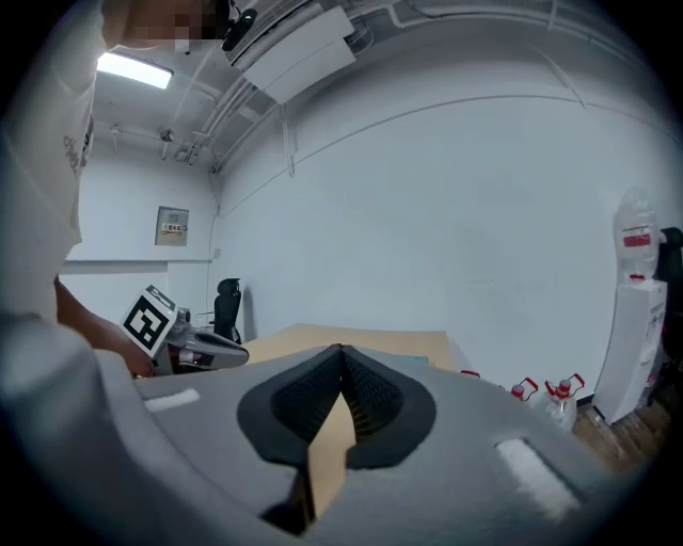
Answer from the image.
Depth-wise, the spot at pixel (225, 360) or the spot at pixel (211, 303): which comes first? the spot at pixel (225, 360)
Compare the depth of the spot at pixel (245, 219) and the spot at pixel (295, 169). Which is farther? the spot at pixel (245, 219)
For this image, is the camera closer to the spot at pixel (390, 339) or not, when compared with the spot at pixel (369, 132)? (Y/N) Y
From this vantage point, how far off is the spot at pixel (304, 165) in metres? roughly 1.21 meters
